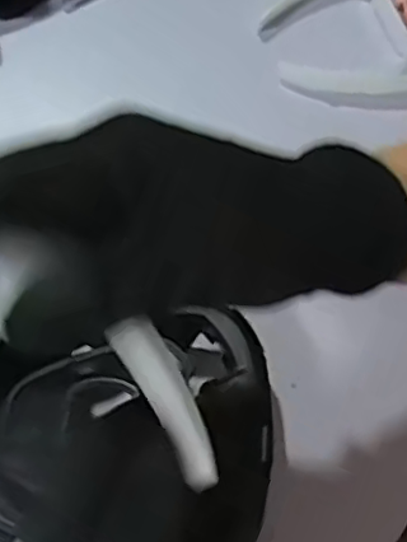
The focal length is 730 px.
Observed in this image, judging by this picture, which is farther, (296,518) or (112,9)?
(112,9)

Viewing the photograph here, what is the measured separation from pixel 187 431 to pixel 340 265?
0.086 metres

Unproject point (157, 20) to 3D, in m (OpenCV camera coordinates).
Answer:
(-0.033, -0.178, 0.534)

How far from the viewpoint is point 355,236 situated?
263 millimetres

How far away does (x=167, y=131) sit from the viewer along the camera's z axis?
24.4 centimetres

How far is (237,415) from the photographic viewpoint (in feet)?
1.122

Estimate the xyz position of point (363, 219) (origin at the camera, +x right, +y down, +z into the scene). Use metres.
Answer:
(0.057, -0.018, 0.259)

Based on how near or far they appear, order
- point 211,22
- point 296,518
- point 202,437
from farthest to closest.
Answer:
point 211,22 → point 296,518 → point 202,437

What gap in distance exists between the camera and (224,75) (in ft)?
1.803

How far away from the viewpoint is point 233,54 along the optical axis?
0.539 meters

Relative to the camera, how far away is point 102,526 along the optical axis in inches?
12.71

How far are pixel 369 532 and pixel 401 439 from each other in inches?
1.86

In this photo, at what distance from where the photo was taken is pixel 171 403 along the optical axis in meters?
0.238

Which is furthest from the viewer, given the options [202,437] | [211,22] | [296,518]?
[211,22]

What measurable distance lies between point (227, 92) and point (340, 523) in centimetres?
33.7

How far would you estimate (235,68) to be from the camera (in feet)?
1.788

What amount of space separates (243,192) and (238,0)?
311mm

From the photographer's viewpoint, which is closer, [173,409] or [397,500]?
[173,409]

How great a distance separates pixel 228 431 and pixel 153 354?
0.379 ft

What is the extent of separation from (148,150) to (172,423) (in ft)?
0.296

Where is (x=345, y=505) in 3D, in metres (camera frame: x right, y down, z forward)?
(0.068, 0.113, 0.344)

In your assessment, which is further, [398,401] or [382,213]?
[398,401]

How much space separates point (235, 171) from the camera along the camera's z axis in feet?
0.843
